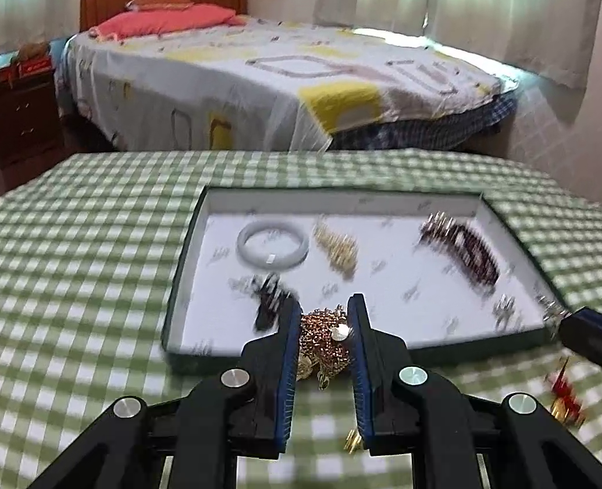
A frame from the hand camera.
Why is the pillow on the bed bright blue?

The pillow on the bed is actually red or coral pink, not blue.

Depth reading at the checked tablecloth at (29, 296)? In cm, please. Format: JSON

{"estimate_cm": 26.7}

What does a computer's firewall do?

Blocks unwanted network traffic

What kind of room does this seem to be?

It looks like a bedroom, with a bed behind the table.

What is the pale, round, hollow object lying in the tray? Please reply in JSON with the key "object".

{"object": "ring or bangle"}

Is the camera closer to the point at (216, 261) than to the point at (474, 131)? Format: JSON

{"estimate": true}

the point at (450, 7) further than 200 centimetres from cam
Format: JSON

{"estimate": false}

